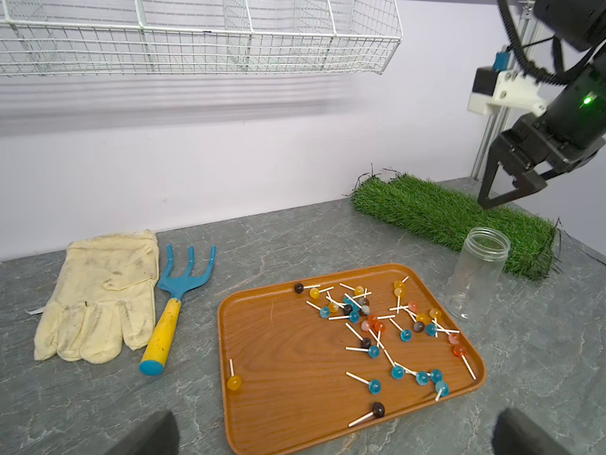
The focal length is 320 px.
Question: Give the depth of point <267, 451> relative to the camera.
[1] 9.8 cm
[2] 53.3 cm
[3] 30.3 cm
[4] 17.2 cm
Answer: 3

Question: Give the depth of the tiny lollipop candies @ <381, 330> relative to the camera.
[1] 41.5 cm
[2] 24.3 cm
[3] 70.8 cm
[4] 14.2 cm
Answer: 1

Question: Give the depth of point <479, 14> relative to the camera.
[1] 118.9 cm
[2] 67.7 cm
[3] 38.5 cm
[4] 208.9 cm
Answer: 2

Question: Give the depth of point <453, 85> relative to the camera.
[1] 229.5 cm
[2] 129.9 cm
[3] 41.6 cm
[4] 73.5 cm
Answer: 4

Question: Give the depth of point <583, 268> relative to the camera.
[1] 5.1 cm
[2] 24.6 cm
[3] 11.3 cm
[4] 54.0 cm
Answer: 4

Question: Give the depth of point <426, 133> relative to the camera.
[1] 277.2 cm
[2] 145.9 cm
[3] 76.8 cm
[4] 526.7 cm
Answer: 3

